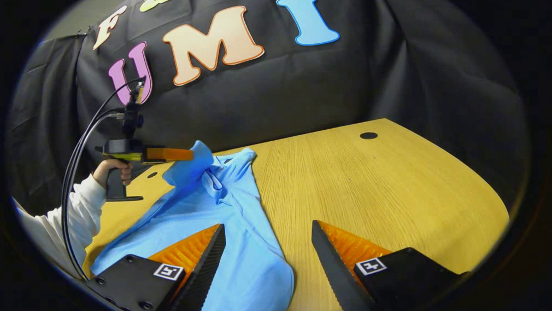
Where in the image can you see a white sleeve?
[75, 217]

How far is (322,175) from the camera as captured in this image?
35.5 centimetres

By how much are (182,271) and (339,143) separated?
494mm

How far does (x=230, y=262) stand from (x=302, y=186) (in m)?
0.206

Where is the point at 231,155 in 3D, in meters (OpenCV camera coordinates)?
(-0.156, -0.001, 0.601)

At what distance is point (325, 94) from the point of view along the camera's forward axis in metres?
0.566

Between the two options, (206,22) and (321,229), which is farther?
(206,22)

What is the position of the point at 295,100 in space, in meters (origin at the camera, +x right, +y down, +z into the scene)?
(0.069, -0.216, 0.581)

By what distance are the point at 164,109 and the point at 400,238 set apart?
815 mm

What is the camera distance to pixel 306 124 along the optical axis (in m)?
0.625

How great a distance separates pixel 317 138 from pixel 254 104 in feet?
0.838

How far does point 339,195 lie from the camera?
0.281m

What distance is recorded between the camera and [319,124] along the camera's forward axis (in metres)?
0.623

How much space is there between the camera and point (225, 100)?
1.916 feet

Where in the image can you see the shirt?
(228,238)

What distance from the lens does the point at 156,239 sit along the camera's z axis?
251 mm

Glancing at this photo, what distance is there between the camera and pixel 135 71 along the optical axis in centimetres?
47.2

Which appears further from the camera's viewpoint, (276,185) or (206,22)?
(206,22)

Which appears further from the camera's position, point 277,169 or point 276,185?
point 277,169
